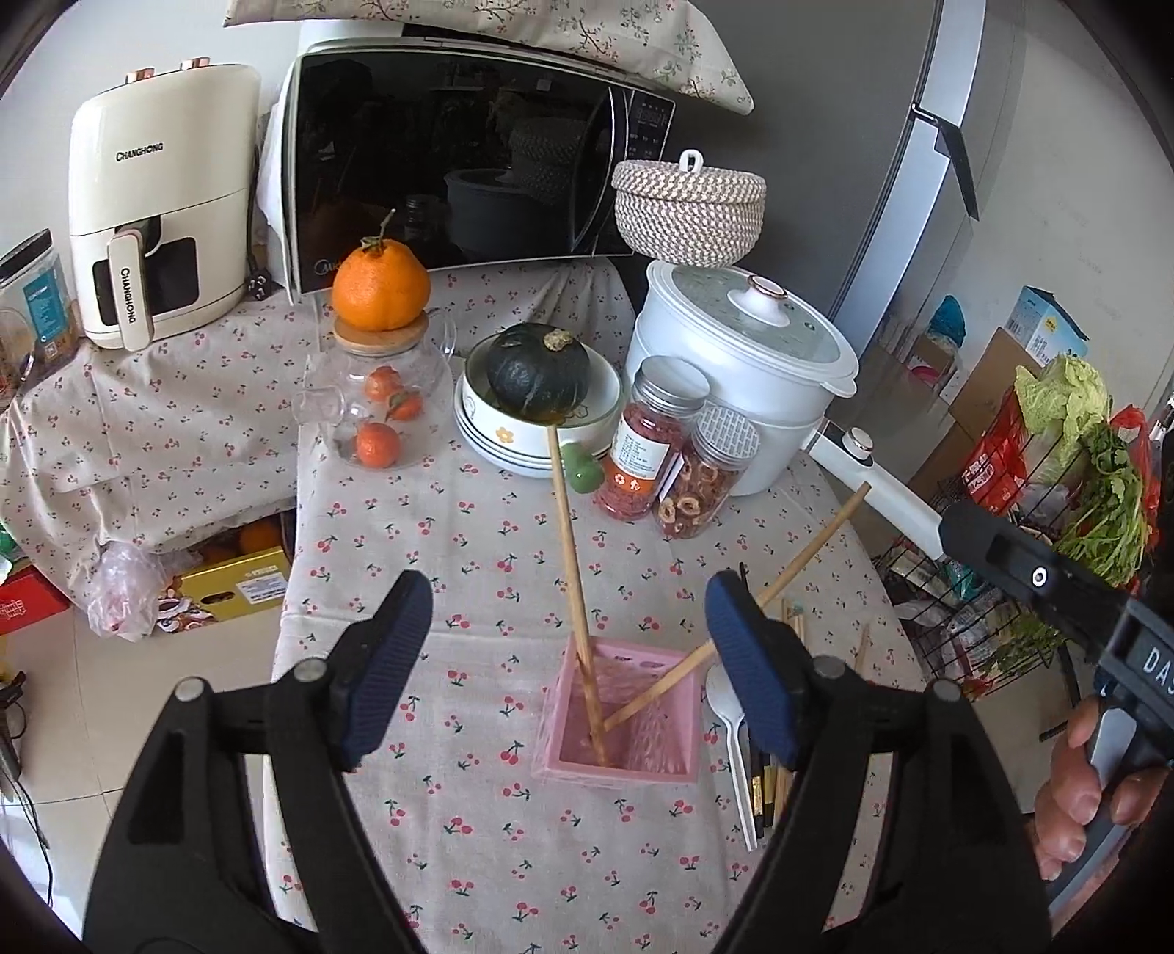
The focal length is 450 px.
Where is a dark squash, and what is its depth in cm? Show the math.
Location: (535, 410)
Edge pixels: (486, 357), (588, 387)
Size in pixels = √((588 − 486)² + (387 − 357)²) = 106 px
True size ≈ 9.6 cm
Depth = focal length × true size ÷ size in pixels = 450 × 9.6 ÷ 106 = 40.8 cm
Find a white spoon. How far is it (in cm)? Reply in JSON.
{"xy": [726, 712], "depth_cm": 28.6}
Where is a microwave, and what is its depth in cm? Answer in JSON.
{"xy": [469, 161], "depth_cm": 37.4}
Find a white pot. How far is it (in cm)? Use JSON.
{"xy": [742, 366], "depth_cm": 33.9}
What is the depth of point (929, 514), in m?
0.353
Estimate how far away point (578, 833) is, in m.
0.218
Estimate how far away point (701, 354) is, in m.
0.355
